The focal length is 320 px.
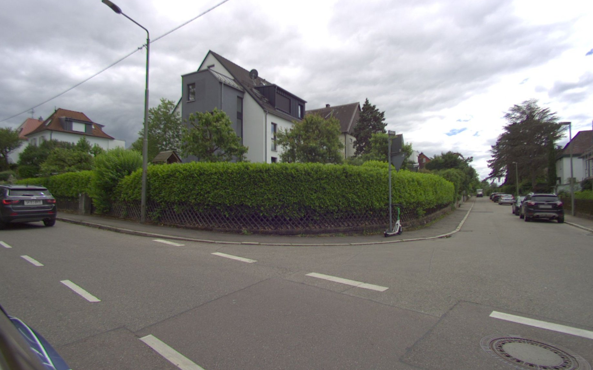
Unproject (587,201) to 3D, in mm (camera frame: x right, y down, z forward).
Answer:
(18006, 973, 20054)

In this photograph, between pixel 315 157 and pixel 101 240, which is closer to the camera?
pixel 101 240

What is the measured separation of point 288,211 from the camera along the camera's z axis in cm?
1118

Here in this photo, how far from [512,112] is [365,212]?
62533 mm

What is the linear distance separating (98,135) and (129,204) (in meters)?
46.4

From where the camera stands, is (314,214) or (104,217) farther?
(104,217)

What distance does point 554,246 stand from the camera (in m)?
10.2

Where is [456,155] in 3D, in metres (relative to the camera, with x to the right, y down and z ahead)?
(31.92, -5.67, 64.60)

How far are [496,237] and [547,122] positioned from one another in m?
55.7

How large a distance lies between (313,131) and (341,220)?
600 centimetres

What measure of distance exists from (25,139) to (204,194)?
57679 mm

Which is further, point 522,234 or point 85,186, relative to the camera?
point 85,186

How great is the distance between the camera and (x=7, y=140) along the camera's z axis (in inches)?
1866

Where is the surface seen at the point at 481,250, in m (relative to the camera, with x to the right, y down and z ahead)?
(5.40, 1.86, 9.49)

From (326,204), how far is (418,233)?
4.72 metres

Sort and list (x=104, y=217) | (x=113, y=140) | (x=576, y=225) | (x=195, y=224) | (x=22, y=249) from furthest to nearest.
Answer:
(x=113, y=140) → (x=576, y=225) → (x=104, y=217) → (x=195, y=224) → (x=22, y=249)

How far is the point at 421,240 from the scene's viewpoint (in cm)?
1165

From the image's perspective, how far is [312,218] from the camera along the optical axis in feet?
37.1

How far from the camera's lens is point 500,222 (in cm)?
2009

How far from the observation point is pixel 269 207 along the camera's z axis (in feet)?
36.1

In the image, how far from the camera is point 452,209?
28.9 meters

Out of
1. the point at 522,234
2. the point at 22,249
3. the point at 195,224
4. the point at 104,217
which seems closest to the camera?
the point at 22,249

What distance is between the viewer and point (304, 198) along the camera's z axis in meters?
11.3
